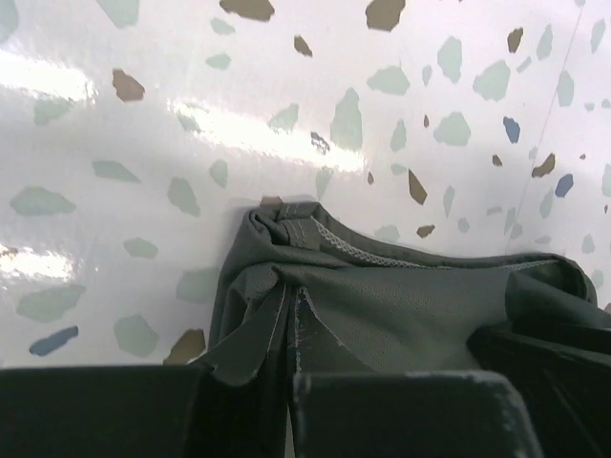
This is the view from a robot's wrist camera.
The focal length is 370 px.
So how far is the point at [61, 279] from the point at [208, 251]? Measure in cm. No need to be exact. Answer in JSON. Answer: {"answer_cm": 5}
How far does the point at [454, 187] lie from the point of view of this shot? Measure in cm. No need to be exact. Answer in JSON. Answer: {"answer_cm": 19}
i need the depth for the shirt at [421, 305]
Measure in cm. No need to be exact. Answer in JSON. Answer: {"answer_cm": 17}
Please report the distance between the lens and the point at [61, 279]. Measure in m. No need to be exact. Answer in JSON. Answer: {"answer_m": 0.13}
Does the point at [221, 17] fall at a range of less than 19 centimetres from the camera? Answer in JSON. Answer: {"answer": true}
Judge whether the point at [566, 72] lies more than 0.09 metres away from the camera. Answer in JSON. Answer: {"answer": true}
